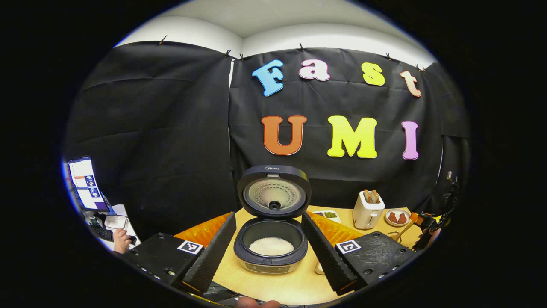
The z-distance from the camera to the spot at (346,197) is 0.762 m.
In this photo, of the spot at (162,149) and the spot at (204,116), the more distant one is the spot at (204,116).
The depth of the spot at (180,170) is 0.714 m.
Along the camera's viewing axis, the spot at (177,228) is 0.654 m out.
Along the camera's viewing axis, the spot at (192,197) is 0.780 m out.
